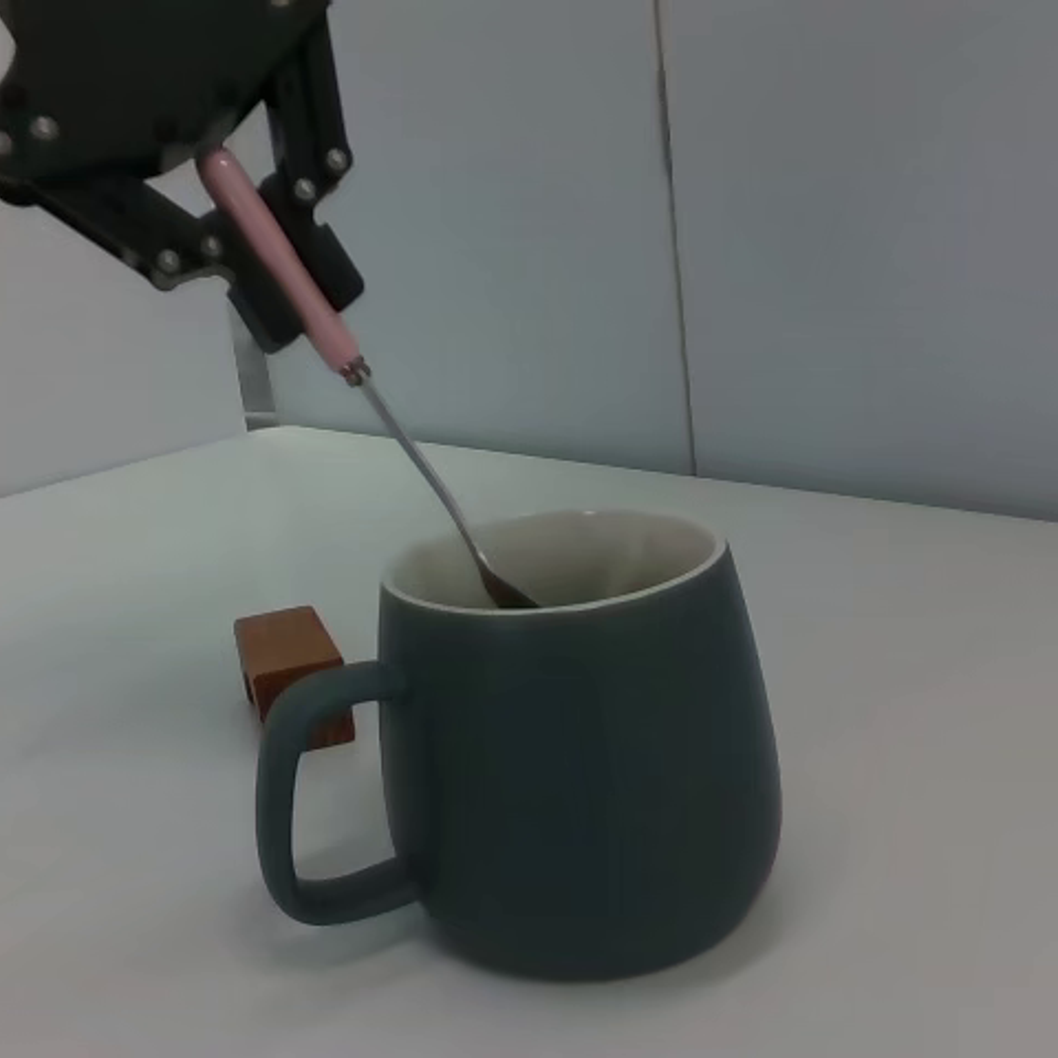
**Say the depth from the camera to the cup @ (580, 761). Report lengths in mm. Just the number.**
275

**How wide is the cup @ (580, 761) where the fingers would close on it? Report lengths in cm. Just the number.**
11.4

